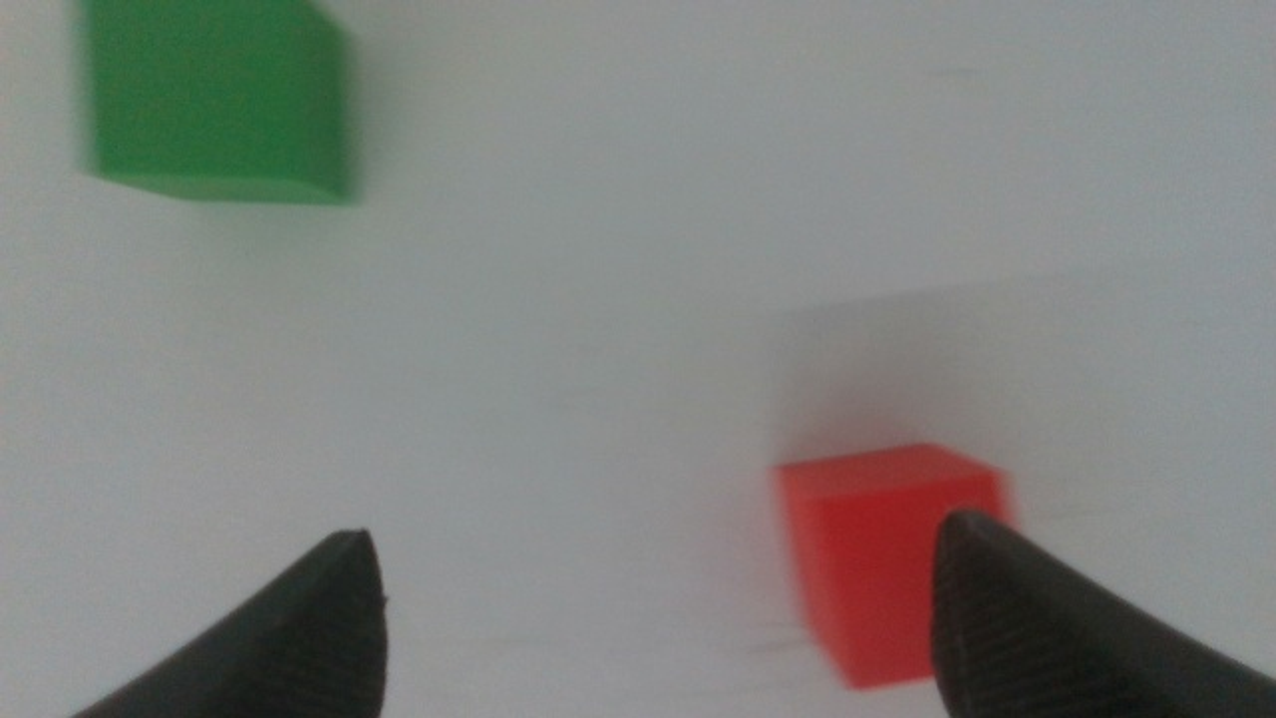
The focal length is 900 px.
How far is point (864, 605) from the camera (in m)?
0.22
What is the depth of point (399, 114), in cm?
26.7
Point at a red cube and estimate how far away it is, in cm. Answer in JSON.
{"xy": [870, 501], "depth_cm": 21.7}
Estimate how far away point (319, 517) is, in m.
0.27
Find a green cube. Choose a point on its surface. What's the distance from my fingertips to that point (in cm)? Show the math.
Where the fingertips would meet: at (667, 594), depth ≈ 11.9 cm
Green cube: at (214, 108), depth ≈ 21.6 cm
Forward = object depth - fingertip depth = 21.6 - 11.9 = 9.7 cm
Right of the fingertips ≈ -10.5 cm
Down from the fingertips ≈ -9.1 cm
Total distance = √(forward² + right² + down²) = √(9.7² + (-10.5)² + (-9.1)²) = 16.9 cm
